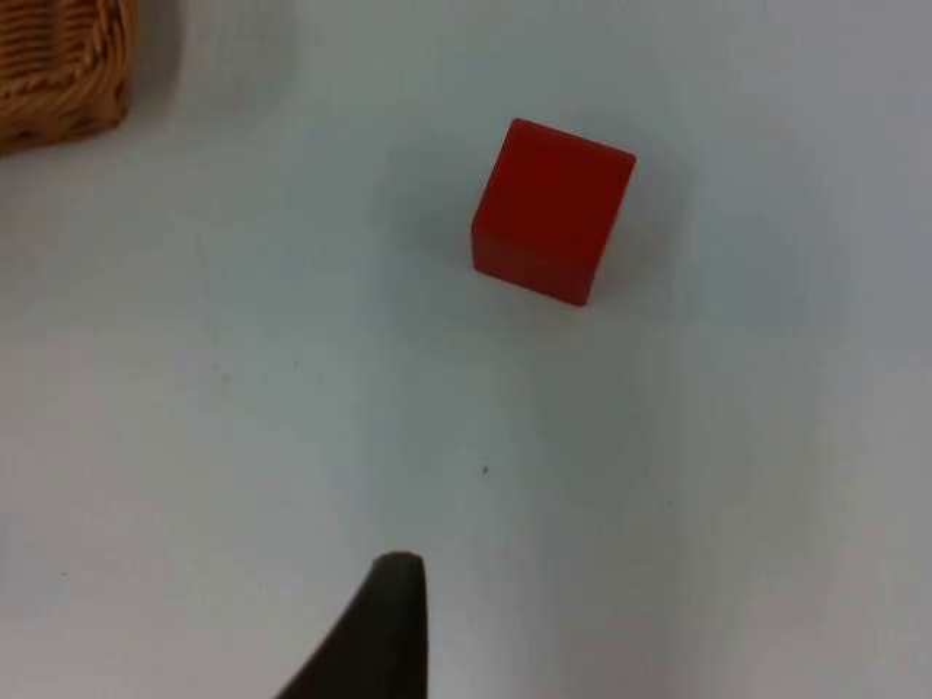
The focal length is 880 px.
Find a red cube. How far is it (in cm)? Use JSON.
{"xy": [552, 211], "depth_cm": 32.9}
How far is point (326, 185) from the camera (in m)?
0.388
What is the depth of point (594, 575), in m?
0.343
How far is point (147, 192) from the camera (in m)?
0.390
